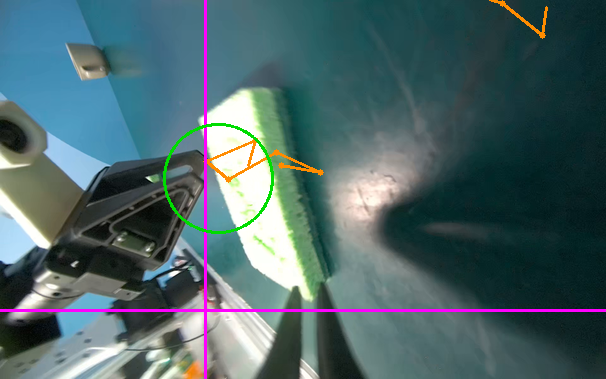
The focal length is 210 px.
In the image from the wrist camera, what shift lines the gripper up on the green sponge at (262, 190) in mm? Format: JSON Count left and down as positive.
{"left_mm": 22, "down_mm": -25}
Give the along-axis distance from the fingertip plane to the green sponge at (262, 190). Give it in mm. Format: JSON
{"value_mm": 42}
